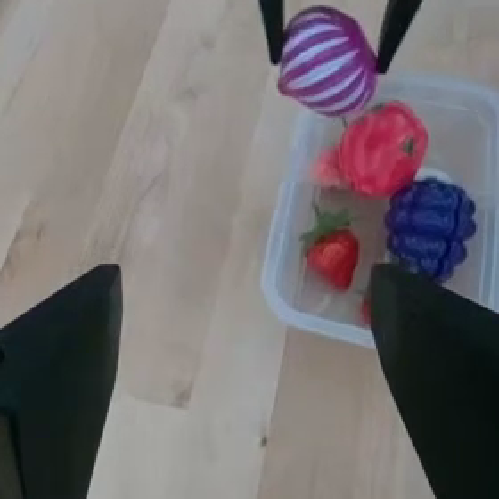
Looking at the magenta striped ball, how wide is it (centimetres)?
4.3
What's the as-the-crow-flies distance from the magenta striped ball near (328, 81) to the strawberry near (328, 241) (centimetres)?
10.6
